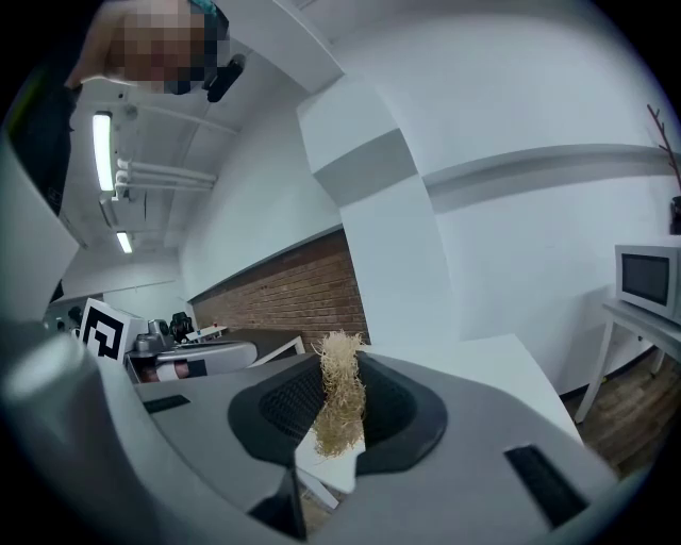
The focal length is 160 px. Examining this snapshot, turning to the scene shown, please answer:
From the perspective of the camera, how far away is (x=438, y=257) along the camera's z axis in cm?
53.6

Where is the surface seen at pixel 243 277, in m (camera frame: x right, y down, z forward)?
(-1.072, 0.038, 1.586)

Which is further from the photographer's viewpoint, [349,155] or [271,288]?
[271,288]

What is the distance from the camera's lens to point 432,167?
0.506 m

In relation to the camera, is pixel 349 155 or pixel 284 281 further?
pixel 284 281

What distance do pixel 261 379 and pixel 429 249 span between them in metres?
0.622

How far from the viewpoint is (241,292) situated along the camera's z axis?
1.669m

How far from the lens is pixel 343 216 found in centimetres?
72.2

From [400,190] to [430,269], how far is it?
33.1 centimetres

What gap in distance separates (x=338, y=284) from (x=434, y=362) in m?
0.662

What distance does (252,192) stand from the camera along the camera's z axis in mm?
1147

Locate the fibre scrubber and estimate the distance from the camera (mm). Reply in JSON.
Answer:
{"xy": [338, 396], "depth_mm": 94}

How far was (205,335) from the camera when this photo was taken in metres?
1.879

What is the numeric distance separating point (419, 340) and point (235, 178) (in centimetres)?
197.0

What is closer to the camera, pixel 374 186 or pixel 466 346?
pixel 466 346

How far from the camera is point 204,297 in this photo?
2.578 metres

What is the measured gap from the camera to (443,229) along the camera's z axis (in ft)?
2.084

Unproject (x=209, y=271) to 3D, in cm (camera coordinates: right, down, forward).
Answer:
(-185.9, -2.5, 188.1)
